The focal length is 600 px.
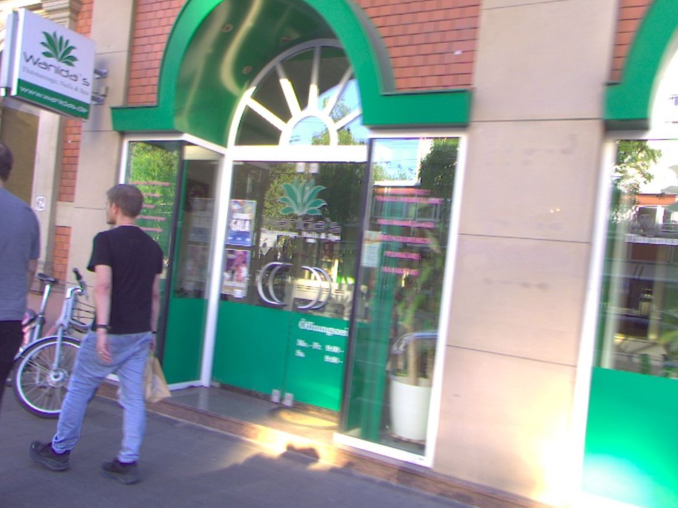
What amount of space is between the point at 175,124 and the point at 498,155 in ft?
9.41

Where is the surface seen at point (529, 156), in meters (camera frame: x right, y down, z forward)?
(1.21, -0.59, 3.77)

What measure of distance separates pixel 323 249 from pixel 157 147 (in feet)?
14.2

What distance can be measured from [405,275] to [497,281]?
0.97 m

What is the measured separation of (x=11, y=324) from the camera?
314 cm

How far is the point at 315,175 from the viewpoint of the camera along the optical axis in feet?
17.5

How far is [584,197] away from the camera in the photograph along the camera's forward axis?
358 cm

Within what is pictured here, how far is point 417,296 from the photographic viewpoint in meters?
4.58

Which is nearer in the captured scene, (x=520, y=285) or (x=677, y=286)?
(x=520, y=285)

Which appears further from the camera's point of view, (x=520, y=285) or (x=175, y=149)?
(x=175, y=149)

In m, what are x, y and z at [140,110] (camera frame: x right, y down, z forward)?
(-1.75, -1.22, 5.42)

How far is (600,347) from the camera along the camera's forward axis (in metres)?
3.79

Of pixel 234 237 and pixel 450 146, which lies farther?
pixel 234 237

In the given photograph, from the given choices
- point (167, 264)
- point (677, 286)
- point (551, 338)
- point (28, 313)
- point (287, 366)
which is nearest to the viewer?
point (28, 313)

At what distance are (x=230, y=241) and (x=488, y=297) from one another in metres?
2.90

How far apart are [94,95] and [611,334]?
5.06 meters

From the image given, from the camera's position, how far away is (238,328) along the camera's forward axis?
567cm

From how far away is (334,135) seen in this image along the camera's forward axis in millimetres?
5316

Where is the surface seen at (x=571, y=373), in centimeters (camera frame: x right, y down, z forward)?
(141, 69, 352)

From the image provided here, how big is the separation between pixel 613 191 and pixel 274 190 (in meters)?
6.44

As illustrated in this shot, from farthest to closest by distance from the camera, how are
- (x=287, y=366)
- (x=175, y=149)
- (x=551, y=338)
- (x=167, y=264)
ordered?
(x=175, y=149), (x=287, y=366), (x=167, y=264), (x=551, y=338)

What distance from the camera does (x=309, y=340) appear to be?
528 cm

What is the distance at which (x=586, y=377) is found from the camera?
3.65 meters
